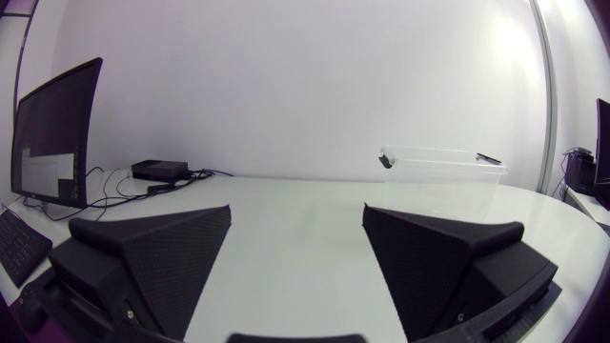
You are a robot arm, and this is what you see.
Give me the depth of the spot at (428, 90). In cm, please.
About 70.2 centimetres.
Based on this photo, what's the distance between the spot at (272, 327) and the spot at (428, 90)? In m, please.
About 0.873 metres.
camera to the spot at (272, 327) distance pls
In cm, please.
About 20.7 centimetres.
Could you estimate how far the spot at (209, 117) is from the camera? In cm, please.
About 79.8 centimetres.
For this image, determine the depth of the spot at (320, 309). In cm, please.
About 23.9 centimetres.
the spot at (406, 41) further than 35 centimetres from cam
Yes.
